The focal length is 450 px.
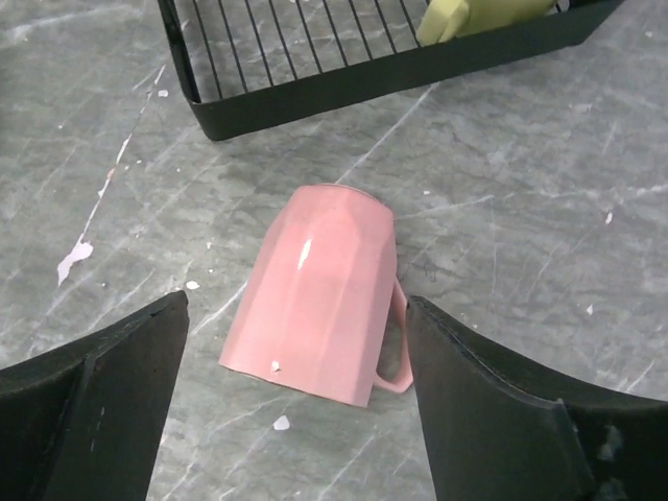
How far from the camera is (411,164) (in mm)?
323

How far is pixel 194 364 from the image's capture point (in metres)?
0.289

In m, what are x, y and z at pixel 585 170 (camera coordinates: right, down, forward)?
(0.179, -0.057, 0.331)

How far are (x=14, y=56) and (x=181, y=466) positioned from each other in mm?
315

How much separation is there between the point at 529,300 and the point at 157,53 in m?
0.319

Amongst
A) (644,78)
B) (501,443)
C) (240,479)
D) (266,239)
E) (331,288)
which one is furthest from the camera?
(644,78)

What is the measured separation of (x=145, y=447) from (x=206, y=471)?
0.627 ft

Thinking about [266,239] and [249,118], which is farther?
[249,118]

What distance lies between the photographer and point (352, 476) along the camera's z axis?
0.283m

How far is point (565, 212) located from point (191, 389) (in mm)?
281

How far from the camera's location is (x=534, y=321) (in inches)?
12.12

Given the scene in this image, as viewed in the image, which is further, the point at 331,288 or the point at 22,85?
the point at 22,85

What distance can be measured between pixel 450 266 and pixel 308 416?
0.447 ft

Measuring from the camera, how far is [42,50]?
12.71 inches

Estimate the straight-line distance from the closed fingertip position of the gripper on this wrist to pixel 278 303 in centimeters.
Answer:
7.4

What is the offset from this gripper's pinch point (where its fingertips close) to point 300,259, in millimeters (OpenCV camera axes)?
(-4, -14, 79)

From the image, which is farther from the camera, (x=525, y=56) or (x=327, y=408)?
(x=525, y=56)

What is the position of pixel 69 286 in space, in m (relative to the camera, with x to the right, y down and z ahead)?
(-0.177, 0.024, 0.293)

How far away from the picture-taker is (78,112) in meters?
0.316

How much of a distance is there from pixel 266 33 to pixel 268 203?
0.431ft

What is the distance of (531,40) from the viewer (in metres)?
0.303

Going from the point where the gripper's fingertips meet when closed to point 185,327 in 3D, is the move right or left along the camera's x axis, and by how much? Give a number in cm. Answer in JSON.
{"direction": "left", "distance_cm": 3.5}

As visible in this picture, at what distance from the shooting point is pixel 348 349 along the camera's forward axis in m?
0.220

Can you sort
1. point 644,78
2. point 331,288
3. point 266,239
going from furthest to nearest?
point 644,78
point 266,239
point 331,288

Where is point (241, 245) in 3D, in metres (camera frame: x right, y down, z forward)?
(-0.063, -0.003, 0.305)

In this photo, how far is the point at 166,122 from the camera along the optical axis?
31.8 cm

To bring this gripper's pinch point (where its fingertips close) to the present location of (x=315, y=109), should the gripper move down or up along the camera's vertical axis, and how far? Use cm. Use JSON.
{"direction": "up", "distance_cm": 11.2}
